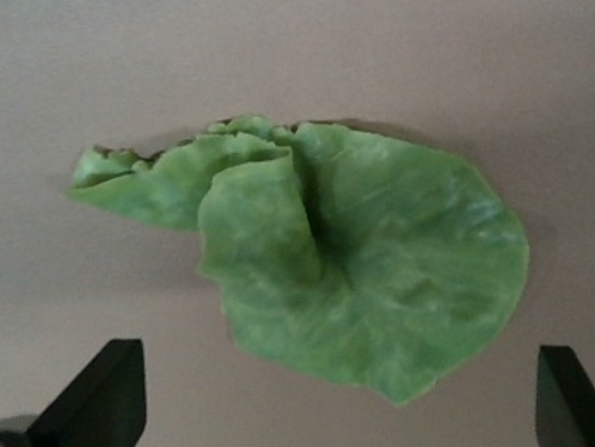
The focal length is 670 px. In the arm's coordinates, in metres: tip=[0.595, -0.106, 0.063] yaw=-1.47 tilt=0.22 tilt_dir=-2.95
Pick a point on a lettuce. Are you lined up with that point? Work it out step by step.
Lettuce: at (344, 257)
Going straight down, the gripper lands at: (348, 256)
Offset right in the image ≈ -0.001 m
Offset up in the image ≈ 0.000 m
Image right, in the arm's axes = (cos(yaw), sin(yaw)) = (cos(-1.47), sin(-1.47)) = (0.101, -0.995)
Image up, in the arm's axes = (-sin(yaw), cos(yaw)) = (0.995, 0.101)
Move = offset right × image right + offset up × image up = -0.001 × (0.101, -0.995) + 0.000 × (0.995, 0.101) = (0.000, 0.001) m
Target = tip + move = (0.595, -0.106) + (0.000, 0.001) = (0.595, -0.105) m
Distance to move = √(0.000² + 0.001²) = 0.001 m
Lined up (within 0.02 m)? 0.001 < 0.02, so yes
